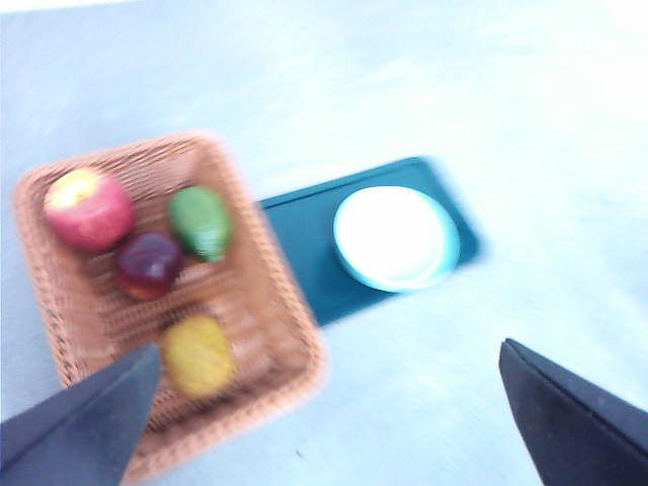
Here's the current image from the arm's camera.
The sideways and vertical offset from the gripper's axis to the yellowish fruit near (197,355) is 0.11 m left and 0.15 m down.
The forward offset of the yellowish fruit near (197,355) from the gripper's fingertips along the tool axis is 0.22 m.
